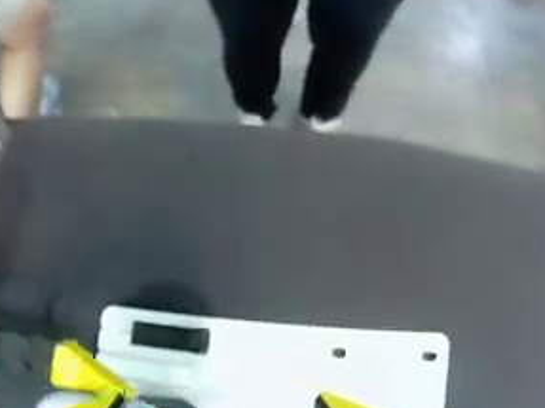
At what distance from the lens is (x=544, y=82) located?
138.2 cm

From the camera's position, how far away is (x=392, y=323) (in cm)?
31.7

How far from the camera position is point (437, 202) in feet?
1.18

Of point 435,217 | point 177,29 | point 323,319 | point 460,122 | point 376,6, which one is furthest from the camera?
point 177,29

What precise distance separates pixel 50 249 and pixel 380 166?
319 mm

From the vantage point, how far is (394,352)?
0.30m

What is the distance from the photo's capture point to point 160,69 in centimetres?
135.0

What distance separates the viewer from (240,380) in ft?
0.96

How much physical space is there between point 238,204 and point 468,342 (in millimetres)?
240

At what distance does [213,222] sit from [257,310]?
0.276 ft

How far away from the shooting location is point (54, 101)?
1301 mm

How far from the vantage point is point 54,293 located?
31.7cm

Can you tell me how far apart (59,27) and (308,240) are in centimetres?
167.9

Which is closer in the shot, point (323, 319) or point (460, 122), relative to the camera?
point (323, 319)

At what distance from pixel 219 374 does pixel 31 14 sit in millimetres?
892

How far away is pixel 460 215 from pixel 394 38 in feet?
4.20

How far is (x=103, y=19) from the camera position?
4.812 feet

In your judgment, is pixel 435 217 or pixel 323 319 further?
pixel 435 217

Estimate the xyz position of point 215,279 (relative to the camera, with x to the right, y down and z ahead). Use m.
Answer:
(-0.047, 0.063, 0.327)

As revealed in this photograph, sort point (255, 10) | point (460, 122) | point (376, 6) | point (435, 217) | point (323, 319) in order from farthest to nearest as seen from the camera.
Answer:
point (460, 122) → point (255, 10) → point (376, 6) → point (435, 217) → point (323, 319)

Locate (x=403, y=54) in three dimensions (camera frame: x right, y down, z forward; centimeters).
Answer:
(49.5, -57.2, 138.8)

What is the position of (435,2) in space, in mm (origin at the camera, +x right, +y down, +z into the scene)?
(729, -905, 1519)

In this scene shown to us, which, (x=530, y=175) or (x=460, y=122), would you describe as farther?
(x=460, y=122)
